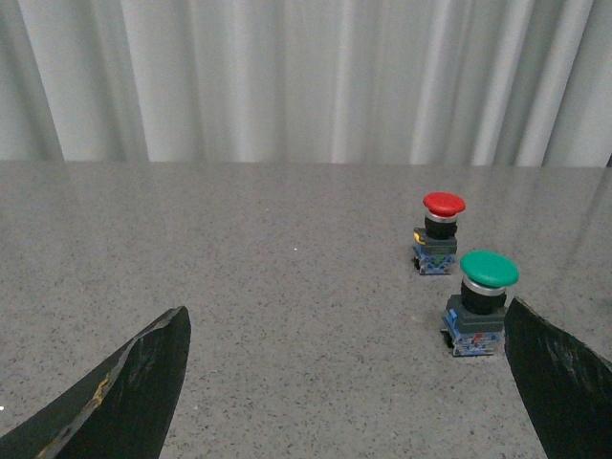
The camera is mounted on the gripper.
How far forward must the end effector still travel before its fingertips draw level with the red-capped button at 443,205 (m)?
roughly 0.239 m
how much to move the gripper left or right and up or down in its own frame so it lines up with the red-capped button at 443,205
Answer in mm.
right by 117 mm, down by 85 mm
